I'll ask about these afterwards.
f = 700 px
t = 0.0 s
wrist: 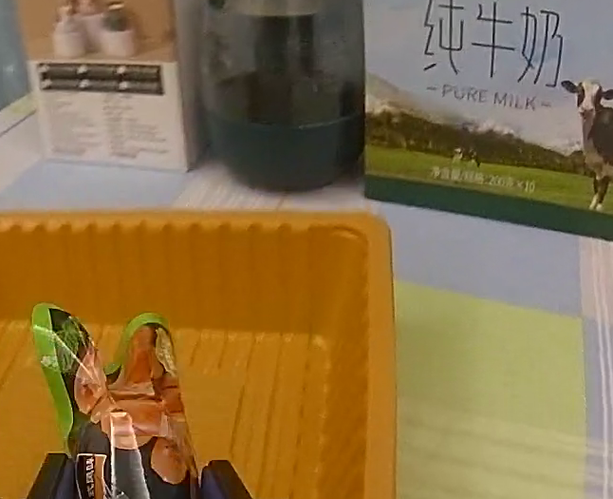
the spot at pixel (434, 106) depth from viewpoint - 47.4 cm
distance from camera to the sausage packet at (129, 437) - 13.4 cm
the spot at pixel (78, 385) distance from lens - 14.7 cm
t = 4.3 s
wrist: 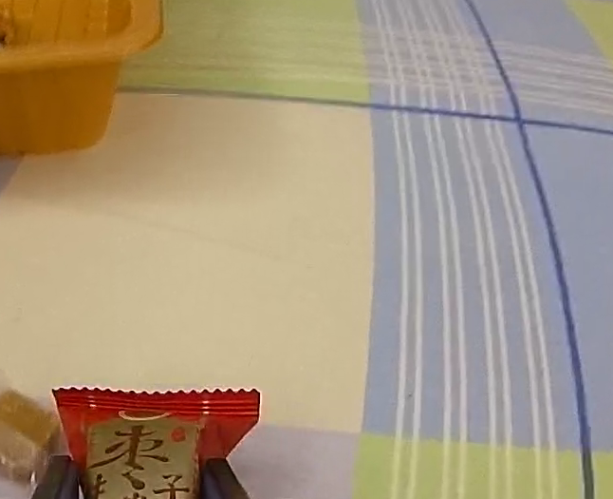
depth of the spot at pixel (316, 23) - 38.6 cm
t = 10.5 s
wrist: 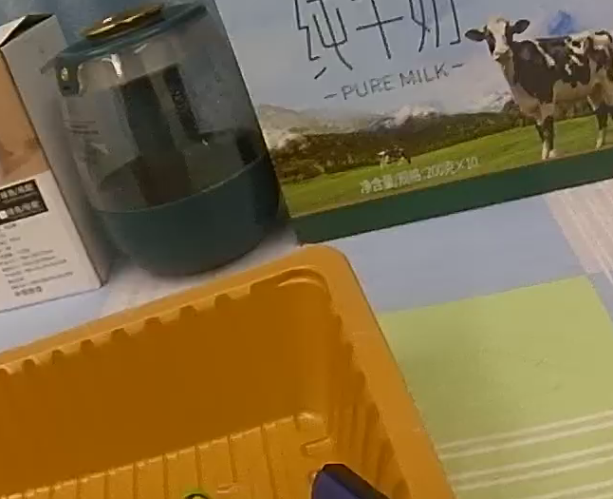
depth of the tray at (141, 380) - 30.0 cm
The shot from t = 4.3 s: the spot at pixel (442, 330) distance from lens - 23.5 cm
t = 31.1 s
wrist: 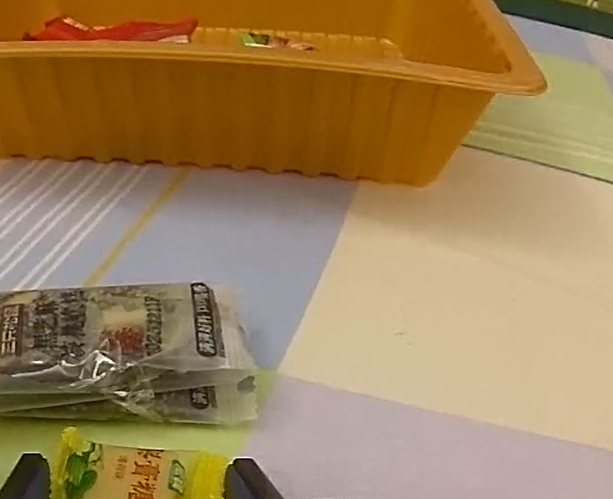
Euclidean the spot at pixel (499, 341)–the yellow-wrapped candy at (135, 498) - 13.3 cm
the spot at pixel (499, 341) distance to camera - 23.1 cm
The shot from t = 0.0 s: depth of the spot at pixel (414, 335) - 40.6 cm
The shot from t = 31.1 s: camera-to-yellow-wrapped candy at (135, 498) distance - 15.0 cm
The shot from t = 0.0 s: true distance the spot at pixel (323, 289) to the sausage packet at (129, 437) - 24.7 cm
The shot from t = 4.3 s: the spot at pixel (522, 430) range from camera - 20.9 cm
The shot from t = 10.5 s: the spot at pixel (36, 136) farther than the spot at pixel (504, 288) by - 6.7 cm
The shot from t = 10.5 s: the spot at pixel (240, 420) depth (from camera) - 31.1 cm
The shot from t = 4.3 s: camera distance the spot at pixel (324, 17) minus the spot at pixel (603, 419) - 17.8 cm
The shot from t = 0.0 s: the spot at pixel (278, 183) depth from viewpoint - 52.5 cm
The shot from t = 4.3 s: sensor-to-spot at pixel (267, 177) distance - 28.5 cm
